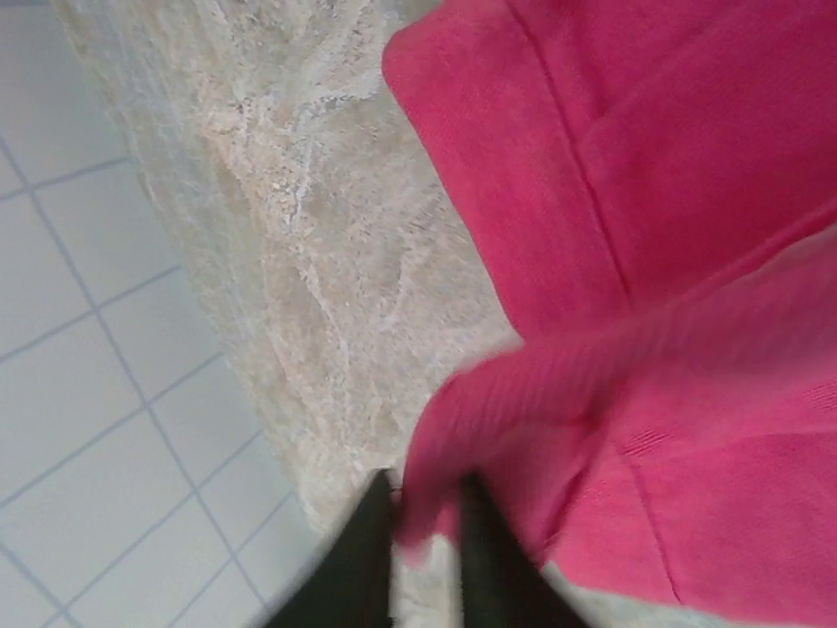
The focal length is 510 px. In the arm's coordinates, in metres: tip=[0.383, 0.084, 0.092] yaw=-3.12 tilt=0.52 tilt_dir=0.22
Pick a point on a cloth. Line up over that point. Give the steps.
Cloth: at (632, 153)
Going straight down, the gripper lands at: (425, 495)
Error right in the image ~ 0.014 m
Error up in the image ~ 0.046 m
Image right, in the arm's axes = (cos(yaw), sin(yaw)) = (cos(-3.12), sin(-3.12)) = (-1.000, -0.022)
Image up, in the arm's axes = (-sin(yaw), cos(yaw)) = (0.022, -1.000)
Move = error right * image right + error up * image up = 0.014 * (-1.000, -0.022) + 0.046 * (0.022, -1.000) = (-0.013, -0.046) m
Goal = tip + move = (0.383, 0.084) + (-0.013, -0.046) = (0.370, 0.038) m
Length of the move = sqrt((-0.013)**2 + (-0.046)**2) = 0.048 m
Already lined up (within 0.02 m)? 0.048 >= 0.02, so no
